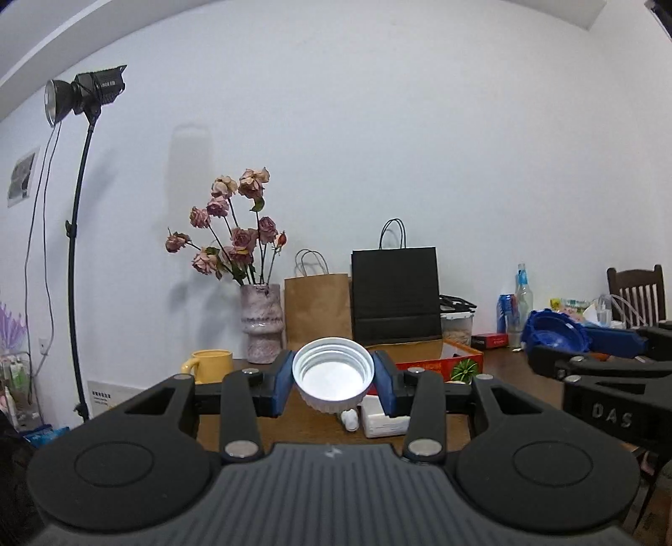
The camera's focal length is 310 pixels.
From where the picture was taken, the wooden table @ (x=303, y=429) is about 42.5 cm away.
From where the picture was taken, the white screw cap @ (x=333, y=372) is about 14.5 cm away.
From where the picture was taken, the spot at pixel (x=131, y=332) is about 104.3 cm away.
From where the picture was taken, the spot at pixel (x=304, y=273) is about 101.2 cm away.
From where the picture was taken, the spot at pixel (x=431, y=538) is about 3.5 cm away.
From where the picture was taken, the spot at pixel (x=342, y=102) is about 103.9 cm away.
